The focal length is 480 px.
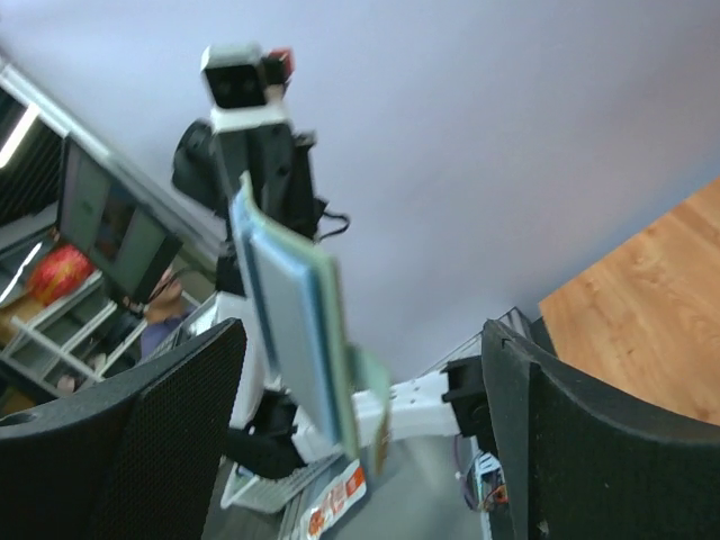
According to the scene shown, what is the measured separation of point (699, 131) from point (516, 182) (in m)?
0.268

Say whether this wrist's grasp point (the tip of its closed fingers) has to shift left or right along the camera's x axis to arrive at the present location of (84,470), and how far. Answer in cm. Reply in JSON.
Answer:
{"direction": "left", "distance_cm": 4.0}

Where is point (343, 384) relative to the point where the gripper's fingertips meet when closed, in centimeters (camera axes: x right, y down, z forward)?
(-0.8, 2.9, 5.4)

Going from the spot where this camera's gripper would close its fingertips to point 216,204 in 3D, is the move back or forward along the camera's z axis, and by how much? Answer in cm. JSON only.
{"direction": "forward", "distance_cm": 31.0}

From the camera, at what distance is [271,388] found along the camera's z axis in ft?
2.054

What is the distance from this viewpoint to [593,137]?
2.319 ft

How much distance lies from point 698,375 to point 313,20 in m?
0.661

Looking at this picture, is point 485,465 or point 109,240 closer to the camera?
point 485,465

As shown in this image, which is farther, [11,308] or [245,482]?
[11,308]

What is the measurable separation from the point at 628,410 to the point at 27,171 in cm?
503.3

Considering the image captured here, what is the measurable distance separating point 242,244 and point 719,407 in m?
0.477

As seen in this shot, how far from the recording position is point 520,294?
0.832 m

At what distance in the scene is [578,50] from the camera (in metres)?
0.660

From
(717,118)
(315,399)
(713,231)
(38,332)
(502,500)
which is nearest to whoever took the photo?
(315,399)

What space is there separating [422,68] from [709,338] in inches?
19.93

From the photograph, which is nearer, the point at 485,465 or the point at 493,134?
the point at 485,465

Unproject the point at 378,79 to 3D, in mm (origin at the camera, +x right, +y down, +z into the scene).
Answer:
(28, -282, 713)

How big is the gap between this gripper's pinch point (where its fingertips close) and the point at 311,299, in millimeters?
43

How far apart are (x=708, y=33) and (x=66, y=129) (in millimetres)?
953

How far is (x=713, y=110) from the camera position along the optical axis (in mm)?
667

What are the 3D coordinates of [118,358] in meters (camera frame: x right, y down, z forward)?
(-2.074, 0.761, 4.259)

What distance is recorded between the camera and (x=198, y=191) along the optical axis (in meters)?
0.455

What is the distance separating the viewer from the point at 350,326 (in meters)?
0.902

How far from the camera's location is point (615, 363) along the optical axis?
58.2cm

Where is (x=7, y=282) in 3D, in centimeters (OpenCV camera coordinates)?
(-292.1, 10.7, 412.4)

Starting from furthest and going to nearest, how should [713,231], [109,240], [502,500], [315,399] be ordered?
[109,240] → [713,231] → [502,500] → [315,399]

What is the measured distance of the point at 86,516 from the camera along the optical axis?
0.235ft
